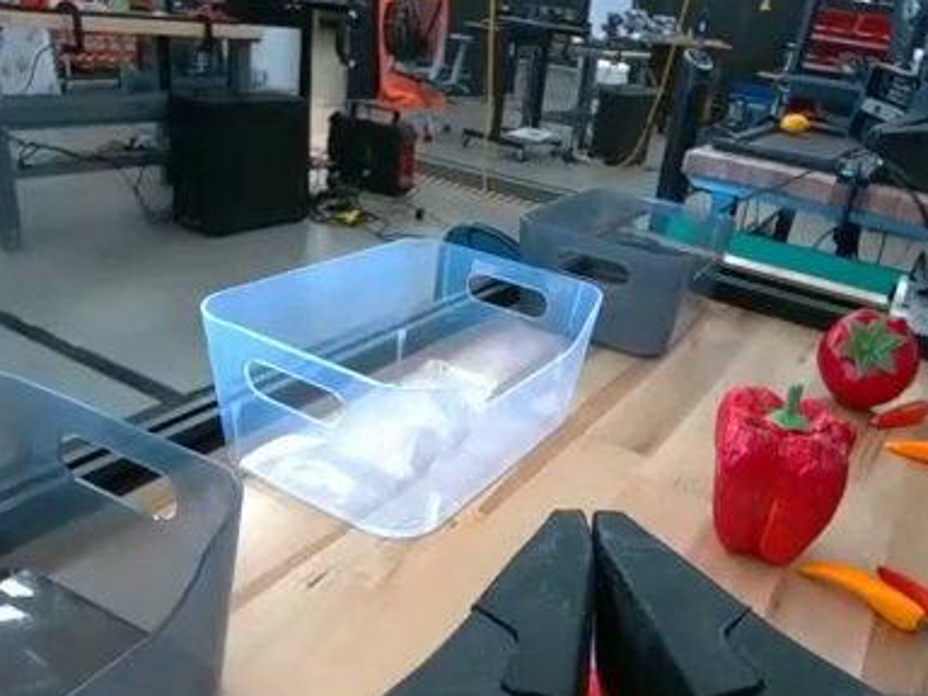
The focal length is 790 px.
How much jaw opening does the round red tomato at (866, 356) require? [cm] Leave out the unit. 6.5
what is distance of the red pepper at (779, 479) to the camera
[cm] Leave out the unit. 34.8
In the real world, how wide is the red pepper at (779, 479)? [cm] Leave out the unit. 5.7
